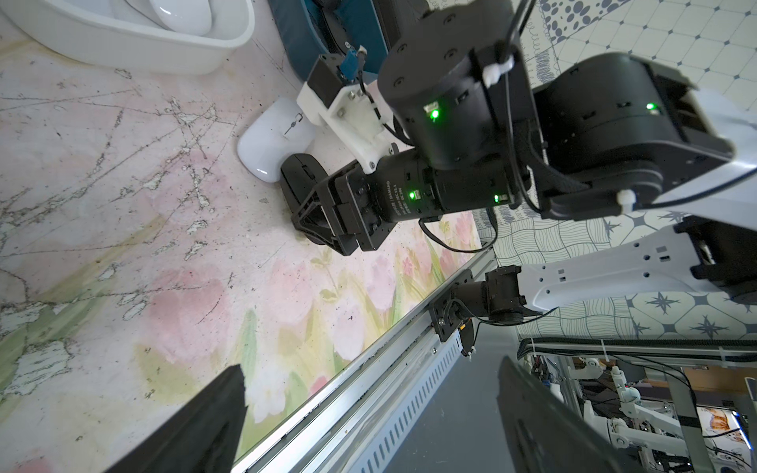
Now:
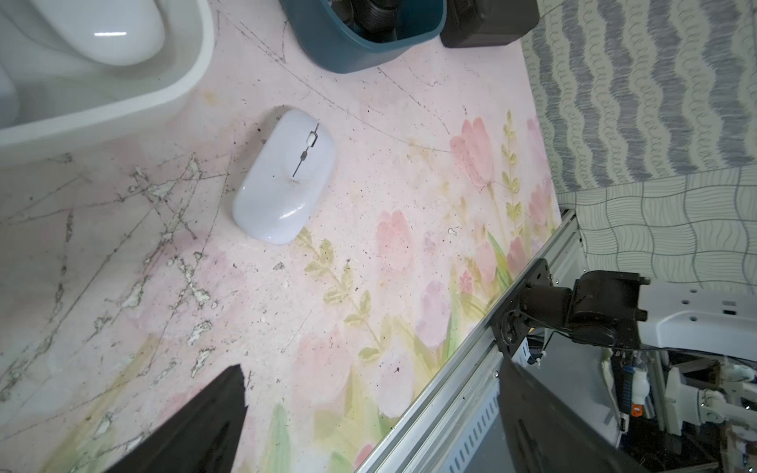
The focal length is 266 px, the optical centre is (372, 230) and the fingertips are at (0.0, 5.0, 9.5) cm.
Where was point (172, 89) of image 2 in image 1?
[224, 41]
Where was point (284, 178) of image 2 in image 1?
[278, 133]
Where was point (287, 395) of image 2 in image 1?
[259, 304]
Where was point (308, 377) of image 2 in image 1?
[278, 296]
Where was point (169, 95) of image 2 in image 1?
[223, 44]
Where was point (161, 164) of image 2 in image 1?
[190, 102]
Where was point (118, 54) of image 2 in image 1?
[179, 26]
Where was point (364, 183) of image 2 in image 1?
[331, 165]
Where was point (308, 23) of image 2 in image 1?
[300, 52]
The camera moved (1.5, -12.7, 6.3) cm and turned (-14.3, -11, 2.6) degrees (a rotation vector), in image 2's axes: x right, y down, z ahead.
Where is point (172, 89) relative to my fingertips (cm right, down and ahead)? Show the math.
In image 1: (224, 41)
Lens distortion: small, but non-square pixels can throw off triangulation
Depth ≈ 13.6 cm
Right of the camera ≈ -10.3 cm
Down from the camera ≈ -6.8 cm
Offset = (right, down, depth) − fingertips = (-10.3, -6.8, 13.6) − (0.0, 5.0, 9.5) = (-10.3, -11.8, 4.1) cm
If I closed now, would that point be between the fingertips? no
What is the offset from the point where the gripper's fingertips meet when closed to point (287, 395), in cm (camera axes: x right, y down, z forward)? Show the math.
In image 1: (259, 304)
Lens distortion: small
Without the rotation = (259, 304) rotated by (14.3, 11, -2.6) degrees = (320, 237)
Parallax in y = 237 − 395 = -158 px
Pixels from centre = 237 − 230 = 7 px
Depth = (focal length × move down − pixels from centre × move ahead) / parallax = (266 × (-12.7) − 7 × 6.3) / (-158) = (-3378.2 − 44.1) / (-158) = -3422.3 / (-158) = 21.7 cm
Right of the camera ≈ -6.9 cm
Down from the camera ≈ 12.7 cm
Offset = (right, down, depth) − fingertips = (-6.9, 12.7, 21.7) − (0.0, 5.0, 9.5) = (-6.9, 7.7, 12.2) cm
If I closed now, would that point be between the fingertips? no
